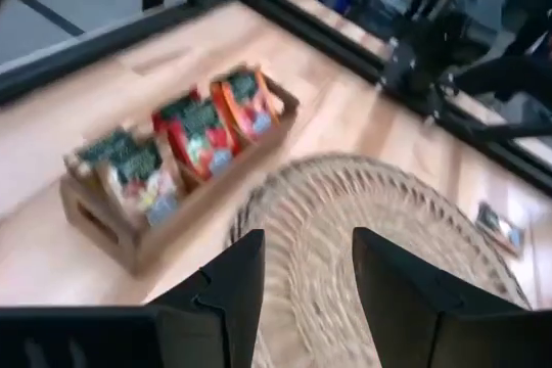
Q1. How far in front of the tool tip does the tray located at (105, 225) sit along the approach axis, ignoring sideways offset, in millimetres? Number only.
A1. 124

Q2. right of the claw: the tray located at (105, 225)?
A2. No.

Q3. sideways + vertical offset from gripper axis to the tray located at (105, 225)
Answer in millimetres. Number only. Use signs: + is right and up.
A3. -141, -55

